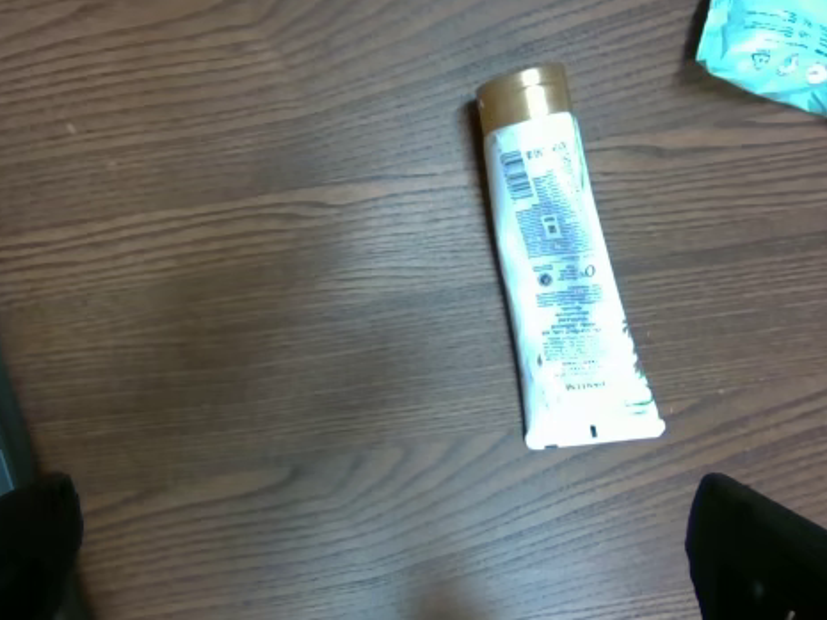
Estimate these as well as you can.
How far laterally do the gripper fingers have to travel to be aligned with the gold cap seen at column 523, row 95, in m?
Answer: right by 0.076
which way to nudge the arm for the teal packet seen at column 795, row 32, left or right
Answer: right
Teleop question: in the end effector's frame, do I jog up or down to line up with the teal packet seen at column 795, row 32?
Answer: up
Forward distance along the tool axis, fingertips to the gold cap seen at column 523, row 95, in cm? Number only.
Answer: 23.9
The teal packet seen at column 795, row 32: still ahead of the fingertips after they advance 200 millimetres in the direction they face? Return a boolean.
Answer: True
